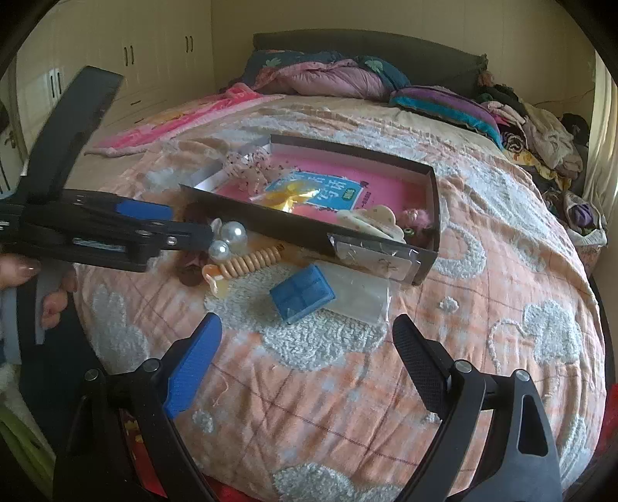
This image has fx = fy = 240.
The distance between the camera and the shallow black box at pixel (293, 226) comes out to 220 mm.
From the lens, the surface at (367, 246) is about 186 mm away.
From the lens, the pearl hair clip at pixel (228, 239) is about 214 mm away.
In this image, the depth of the small blue box at pixel (303, 293) is roughly 174 mm.
